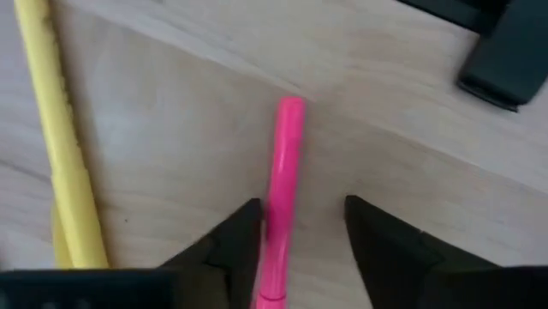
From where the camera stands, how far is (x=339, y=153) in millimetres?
89

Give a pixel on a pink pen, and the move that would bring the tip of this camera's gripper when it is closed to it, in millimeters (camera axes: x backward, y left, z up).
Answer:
[284, 172], offset (24, 8, 14)

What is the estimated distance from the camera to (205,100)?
8.7cm

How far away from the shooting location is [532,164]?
0.089 meters

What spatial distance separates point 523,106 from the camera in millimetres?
86

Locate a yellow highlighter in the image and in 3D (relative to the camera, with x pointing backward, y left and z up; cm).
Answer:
[60,146], at (-8.5, 6.7, 0.4)

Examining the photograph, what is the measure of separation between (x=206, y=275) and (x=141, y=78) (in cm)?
6.6

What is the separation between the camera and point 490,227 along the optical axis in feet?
0.305

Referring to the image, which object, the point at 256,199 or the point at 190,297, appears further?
the point at 256,199

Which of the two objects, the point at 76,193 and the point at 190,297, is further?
the point at 76,193

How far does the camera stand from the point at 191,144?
8.9cm

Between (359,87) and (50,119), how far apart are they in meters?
0.095

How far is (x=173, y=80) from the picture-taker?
0.283 feet

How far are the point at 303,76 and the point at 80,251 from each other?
3.59 inches

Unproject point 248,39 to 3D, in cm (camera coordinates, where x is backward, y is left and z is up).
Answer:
(-8.5, 0.8, 3.6)

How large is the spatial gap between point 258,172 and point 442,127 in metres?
0.061

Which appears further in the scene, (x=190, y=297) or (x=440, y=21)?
(x=440, y=21)

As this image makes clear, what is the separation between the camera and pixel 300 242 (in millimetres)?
93

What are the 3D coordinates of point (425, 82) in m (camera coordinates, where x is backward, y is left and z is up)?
(-0.086, -0.047, 0.023)
